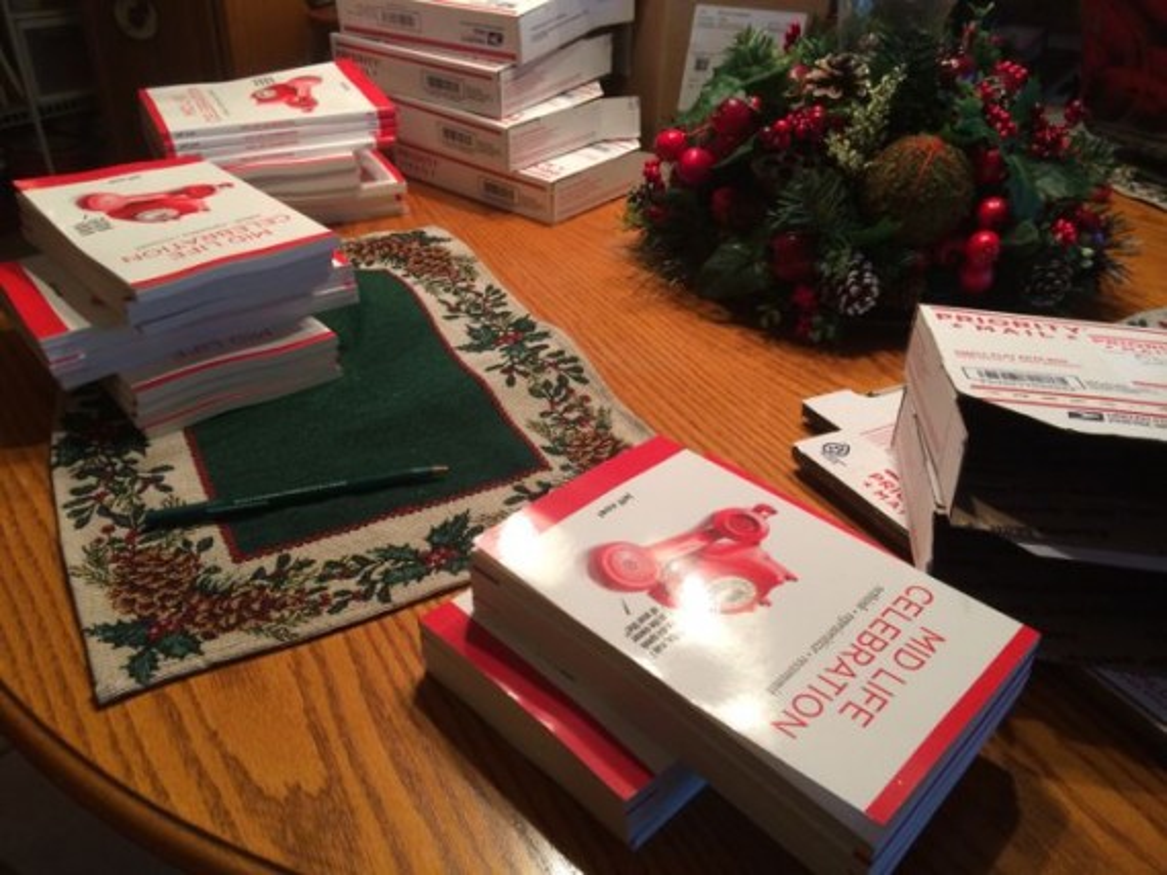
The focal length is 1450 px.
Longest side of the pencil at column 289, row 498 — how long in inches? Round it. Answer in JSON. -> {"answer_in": 6}
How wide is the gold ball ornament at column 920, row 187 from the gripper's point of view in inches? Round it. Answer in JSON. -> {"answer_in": 3}
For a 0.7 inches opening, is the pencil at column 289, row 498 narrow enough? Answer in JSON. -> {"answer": true}
